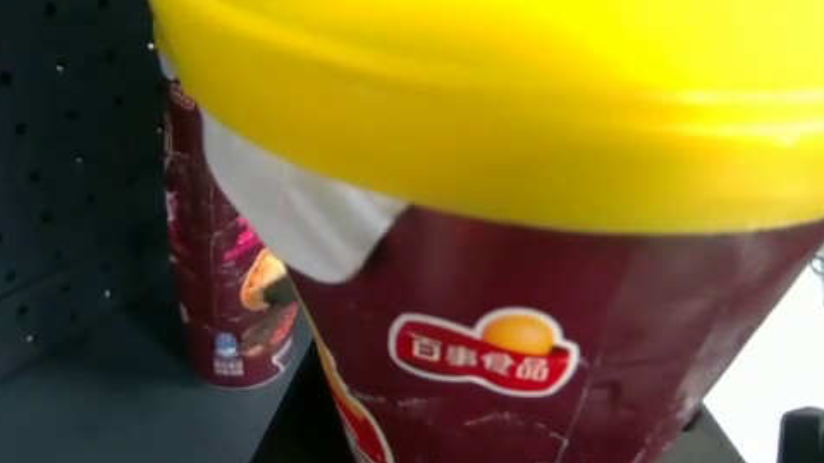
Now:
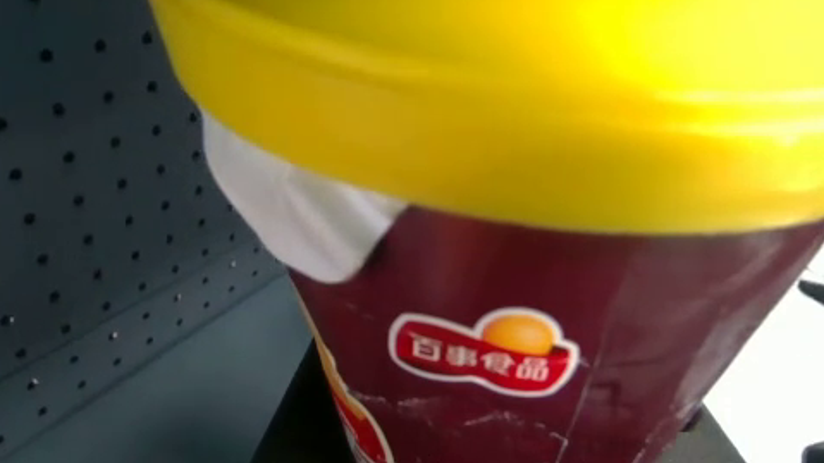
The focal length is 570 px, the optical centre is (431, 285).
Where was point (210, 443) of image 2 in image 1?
[175, 402]
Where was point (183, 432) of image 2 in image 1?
[145, 391]
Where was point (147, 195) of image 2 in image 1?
[101, 130]
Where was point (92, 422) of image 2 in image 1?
[45, 379]
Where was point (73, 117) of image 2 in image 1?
[10, 32]
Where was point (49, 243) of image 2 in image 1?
out of view
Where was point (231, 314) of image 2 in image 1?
hidden
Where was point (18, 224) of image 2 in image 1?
out of view
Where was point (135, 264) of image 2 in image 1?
[89, 207]
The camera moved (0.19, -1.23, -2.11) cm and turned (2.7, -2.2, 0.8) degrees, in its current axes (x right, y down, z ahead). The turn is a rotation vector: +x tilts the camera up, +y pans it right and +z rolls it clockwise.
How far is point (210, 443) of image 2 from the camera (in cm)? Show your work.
Match in image 1: (175, 402)
Lens distortion: small
Without the rotation = (175, 402) rotated by (-2.7, 2.2, -0.8) degrees = (200, 432)
Disparity in y = 432 - 443 = -11 px
Pixels from centre = 432 - 285 = 147 px
Depth = (focal length × move down - pixels from centre × move ahead) / disparity = (570 × (-1.23) - 147 × (-2.11)) / (-11) = (-701.1 - (-310.17)) / (-11) = -390.93 / (-11) = 35.5 cm
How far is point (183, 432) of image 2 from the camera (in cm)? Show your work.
Match in image 1: (145, 391)
Lens distortion: small
Without the rotation = (145, 391) rotated by (-2.7, 2.2, -0.8) degrees = (171, 421)
Disparity in x = 171 - 183 = -12 px
Pixels from centre = 171 - 431 = -260 px
Depth = (focal length × move right - pixels from centre × move ahead) / disparity = (570 × 0.19 - (-260) × (-2.11)) / (-12) = (108.3 - 548.6) / (-12) = -440.3 / (-12) = 36.7 cm
